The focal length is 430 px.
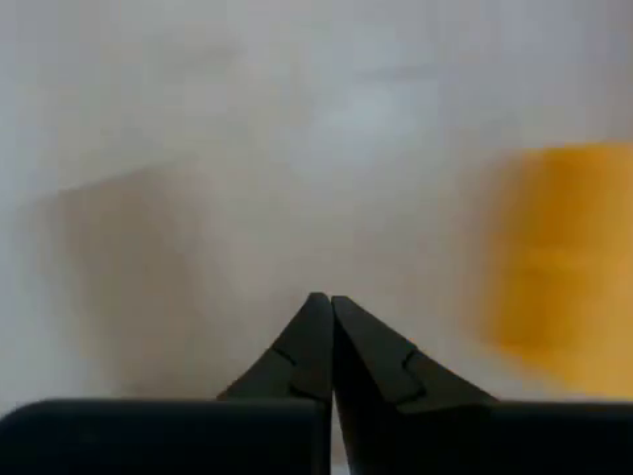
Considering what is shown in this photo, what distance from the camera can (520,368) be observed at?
146mm

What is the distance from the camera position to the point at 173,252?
11.9cm

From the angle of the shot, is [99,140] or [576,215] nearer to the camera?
[99,140]

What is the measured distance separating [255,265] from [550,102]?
0.104 metres

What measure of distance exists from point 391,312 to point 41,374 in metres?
0.103

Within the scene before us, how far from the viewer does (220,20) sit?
0.115 m

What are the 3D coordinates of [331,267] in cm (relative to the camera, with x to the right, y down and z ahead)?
(0.4, 0.9, 12.9)

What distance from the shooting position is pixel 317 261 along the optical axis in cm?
12.8

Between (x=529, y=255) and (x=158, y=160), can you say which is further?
(x=529, y=255)

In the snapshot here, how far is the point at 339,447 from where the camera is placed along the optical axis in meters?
0.136

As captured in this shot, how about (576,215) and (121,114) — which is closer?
(121,114)

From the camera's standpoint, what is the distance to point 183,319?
122mm

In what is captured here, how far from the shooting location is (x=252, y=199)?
0.122 metres

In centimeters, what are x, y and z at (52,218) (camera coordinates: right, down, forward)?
(-7.2, -0.5, 11.2)

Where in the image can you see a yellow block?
(607, 265)

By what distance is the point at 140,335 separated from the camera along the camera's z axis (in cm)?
12.0

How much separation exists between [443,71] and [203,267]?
0.297 ft

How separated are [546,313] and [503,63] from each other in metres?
0.078
